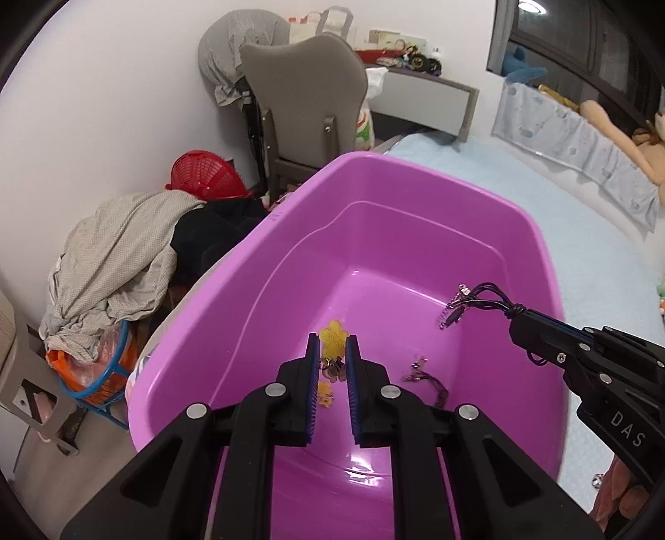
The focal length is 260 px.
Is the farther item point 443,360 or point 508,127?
point 508,127

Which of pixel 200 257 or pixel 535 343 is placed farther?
pixel 200 257

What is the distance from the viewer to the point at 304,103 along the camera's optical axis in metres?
0.641

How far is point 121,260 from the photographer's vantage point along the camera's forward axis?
1.779ft

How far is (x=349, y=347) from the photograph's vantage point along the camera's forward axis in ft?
0.353

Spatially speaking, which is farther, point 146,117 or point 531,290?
point 146,117

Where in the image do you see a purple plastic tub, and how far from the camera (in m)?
(416,233), 0.321 m

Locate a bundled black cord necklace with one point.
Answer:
[478, 299]

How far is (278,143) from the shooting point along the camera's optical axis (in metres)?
0.847

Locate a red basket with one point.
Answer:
(206, 175)

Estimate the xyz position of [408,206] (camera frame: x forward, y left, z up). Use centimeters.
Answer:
(30.2, -9.5, 8.9)

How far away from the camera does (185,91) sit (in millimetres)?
707

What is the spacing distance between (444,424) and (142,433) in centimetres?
13.8

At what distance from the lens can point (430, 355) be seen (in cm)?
31.3

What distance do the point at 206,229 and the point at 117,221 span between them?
1.098 feet

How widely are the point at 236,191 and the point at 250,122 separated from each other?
349 mm

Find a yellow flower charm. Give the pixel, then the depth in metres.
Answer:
(333, 337), 0.123 metres

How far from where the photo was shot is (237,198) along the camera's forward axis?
77.1 cm

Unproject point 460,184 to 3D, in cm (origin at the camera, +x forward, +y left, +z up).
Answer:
(25.5, -14.8, 10.8)

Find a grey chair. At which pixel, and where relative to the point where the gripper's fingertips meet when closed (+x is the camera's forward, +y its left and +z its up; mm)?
[308,104], offset (508, 74, 557)

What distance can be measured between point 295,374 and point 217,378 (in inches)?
4.16

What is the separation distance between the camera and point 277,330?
23.9cm
